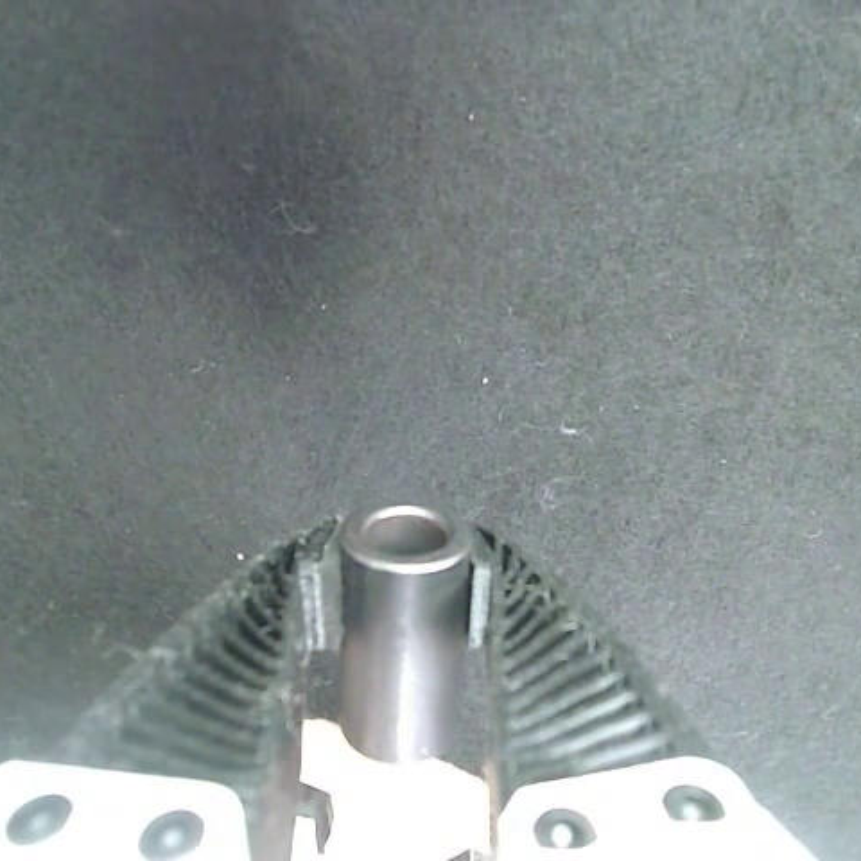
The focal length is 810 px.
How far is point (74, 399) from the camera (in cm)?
18.4
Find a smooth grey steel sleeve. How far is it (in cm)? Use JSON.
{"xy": [411, 569], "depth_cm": 11.6}
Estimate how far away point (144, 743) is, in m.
0.084
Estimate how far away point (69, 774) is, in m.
0.076
